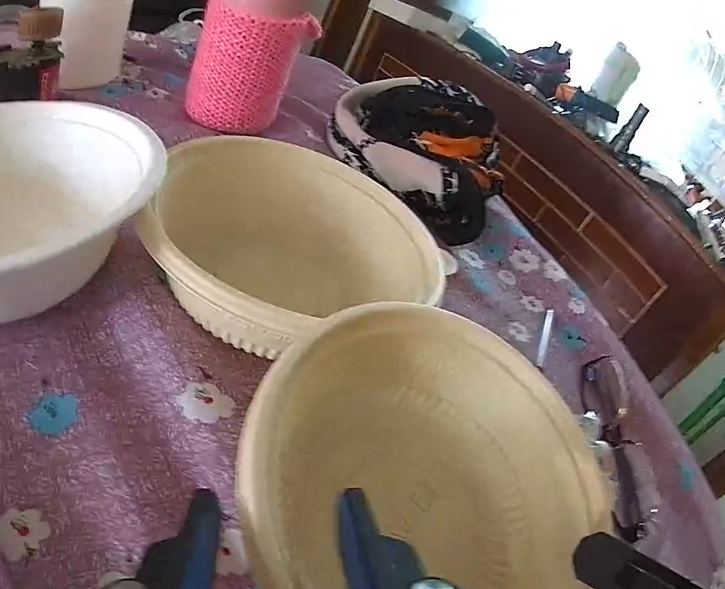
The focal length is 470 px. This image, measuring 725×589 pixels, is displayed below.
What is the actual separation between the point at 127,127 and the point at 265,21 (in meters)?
0.161

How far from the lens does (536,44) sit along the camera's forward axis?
1140mm

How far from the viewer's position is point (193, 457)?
14.8 centimetres

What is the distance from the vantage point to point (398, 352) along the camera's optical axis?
18.0 cm

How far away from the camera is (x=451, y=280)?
0.318 m

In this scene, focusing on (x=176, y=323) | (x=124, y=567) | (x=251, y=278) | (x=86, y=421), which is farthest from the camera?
(x=251, y=278)

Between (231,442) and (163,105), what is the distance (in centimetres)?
31.5

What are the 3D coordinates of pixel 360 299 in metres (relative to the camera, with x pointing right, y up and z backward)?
(-0.001, -0.003, -0.248)

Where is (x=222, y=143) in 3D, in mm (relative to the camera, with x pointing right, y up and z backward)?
(-70, 81, -229)

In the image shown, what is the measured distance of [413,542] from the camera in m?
0.159

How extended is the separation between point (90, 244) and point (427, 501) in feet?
0.533

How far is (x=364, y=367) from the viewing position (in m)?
0.172

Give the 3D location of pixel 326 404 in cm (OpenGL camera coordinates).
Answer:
(-1.3, -4.0, -16.4)

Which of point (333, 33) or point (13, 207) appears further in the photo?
point (333, 33)

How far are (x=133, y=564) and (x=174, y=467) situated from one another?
3.8 cm

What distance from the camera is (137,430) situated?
146 mm

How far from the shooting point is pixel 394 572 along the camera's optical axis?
0.079 metres

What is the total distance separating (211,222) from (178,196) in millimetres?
33

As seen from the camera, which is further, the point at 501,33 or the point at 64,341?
the point at 501,33

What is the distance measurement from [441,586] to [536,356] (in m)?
0.253

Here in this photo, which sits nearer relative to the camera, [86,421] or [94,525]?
[94,525]

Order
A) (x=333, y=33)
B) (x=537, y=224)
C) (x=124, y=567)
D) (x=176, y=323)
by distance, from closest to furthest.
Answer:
(x=124, y=567) < (x=176, y=323) < (x=537, y=224) < (x=333, y=33)

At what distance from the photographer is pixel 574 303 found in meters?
0.359
